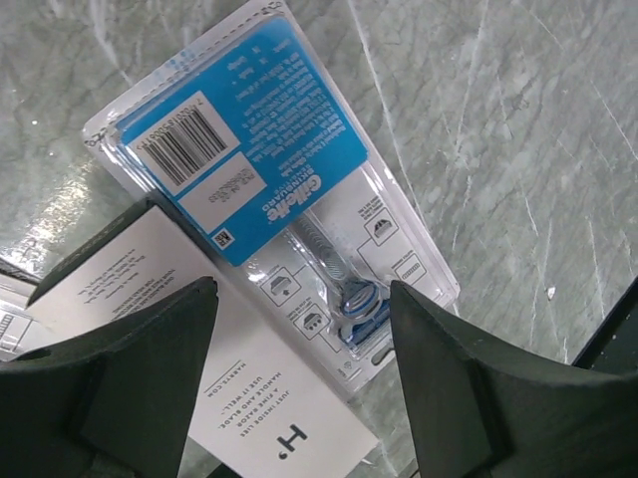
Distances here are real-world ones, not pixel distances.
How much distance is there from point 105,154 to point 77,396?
0.12 metres

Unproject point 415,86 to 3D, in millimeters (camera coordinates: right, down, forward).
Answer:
(51, -82, 204)

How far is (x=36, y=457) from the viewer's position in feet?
0.20

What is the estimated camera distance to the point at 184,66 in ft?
0.54

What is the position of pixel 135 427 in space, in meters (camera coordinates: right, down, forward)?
(-0.040, 0.041, 0.085)

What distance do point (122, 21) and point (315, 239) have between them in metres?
0.12

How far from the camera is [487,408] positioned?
0.207ft

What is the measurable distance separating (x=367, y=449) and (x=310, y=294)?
8.6cm

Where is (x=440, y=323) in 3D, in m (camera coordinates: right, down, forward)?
(0.031, 0.021, 0.098)

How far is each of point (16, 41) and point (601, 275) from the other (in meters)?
0.38

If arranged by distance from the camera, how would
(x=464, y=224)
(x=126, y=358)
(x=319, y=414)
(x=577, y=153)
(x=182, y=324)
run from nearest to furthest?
(x=126, y=358), (x=182, y=324), (x=319, y=414), (x=464, y=224), (x=577, y=153)

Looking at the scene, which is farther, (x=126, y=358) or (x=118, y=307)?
(x=118, y=307)

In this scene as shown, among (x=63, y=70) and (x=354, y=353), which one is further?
(x=354, y=353)

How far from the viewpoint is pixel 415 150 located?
21.3 centimetres

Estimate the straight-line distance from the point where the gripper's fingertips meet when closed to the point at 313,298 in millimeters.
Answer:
61

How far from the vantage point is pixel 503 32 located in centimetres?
21.6

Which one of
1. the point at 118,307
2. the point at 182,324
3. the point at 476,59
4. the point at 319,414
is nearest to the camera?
the point at 182,324

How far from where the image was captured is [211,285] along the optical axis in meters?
0.14

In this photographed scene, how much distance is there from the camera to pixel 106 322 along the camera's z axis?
14.1 centimetres

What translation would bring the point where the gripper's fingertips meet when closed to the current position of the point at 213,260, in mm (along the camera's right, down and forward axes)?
(-39, -10, 19)

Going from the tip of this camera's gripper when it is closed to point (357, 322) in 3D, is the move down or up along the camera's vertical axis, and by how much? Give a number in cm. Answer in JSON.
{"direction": "down", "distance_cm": 2.5}

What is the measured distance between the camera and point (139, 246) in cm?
13.9

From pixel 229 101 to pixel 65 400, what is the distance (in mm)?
121

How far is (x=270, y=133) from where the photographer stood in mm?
161

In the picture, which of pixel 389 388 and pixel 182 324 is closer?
pixel 182 324

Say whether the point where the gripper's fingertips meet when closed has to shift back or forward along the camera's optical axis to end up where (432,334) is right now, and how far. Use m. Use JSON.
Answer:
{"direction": "back", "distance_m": 0.056}
